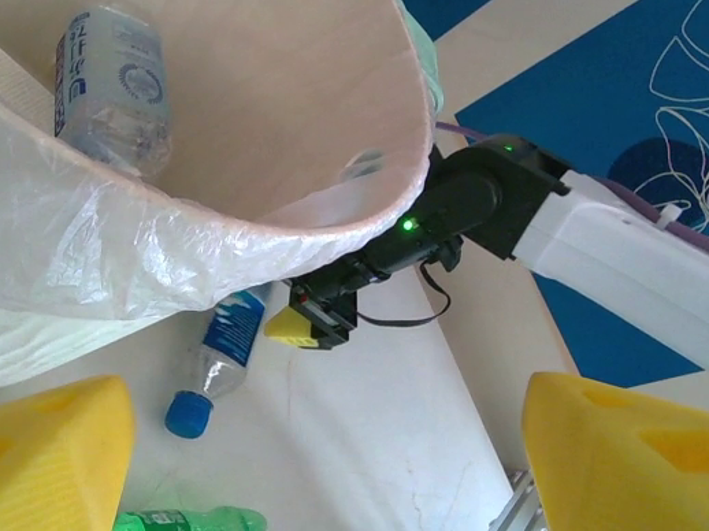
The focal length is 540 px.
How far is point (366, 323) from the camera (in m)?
0.634
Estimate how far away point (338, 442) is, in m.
0.523
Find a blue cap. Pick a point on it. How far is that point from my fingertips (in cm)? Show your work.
Where the fingertips would meet: pixel (327, 402), depth ≈ 9.4 cm
Blue cap: pixel (188, 413), depth ≈ 39.0 cm
Ahead = object depth − fingertip depth = 39.0 − 9.4 = 29.6 cm
Right of the fingertips ≈ -9.6 cm
Down from the fingertips ≈ 12.0 cm
Total distance = √(ahead² + right² + down²) = √(29.6² + (-9.6)² + 12.0²) = 33.4 cm
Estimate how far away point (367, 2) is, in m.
0.302
